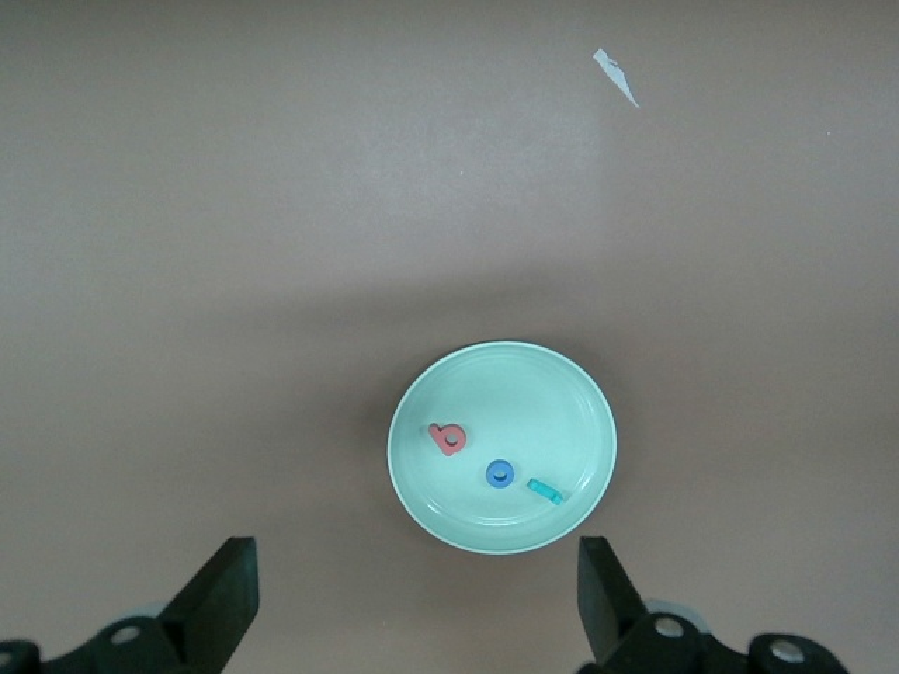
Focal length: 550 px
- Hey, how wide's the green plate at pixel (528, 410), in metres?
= 0.197
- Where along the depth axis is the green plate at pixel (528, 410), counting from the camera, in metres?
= 0.481
